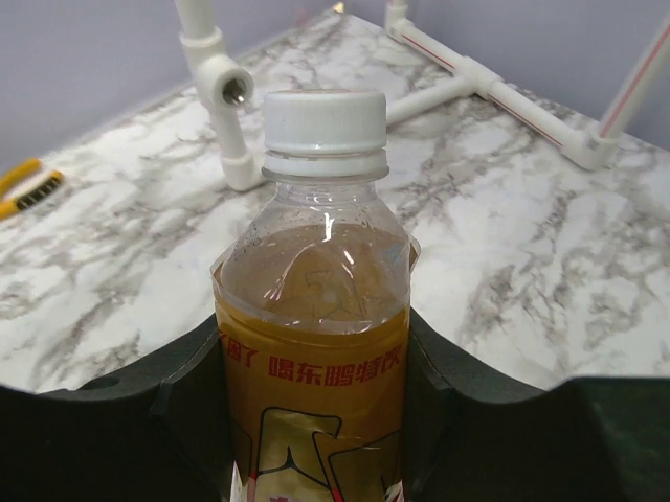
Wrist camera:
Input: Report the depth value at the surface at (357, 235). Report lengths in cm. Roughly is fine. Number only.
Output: 10
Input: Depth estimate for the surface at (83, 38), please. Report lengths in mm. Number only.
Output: 482
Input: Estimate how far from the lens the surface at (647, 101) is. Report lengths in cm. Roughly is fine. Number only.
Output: 54
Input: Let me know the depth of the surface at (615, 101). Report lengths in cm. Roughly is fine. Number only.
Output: 43
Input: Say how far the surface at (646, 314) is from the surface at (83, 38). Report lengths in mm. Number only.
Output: 680
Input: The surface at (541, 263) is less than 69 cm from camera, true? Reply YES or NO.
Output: YES
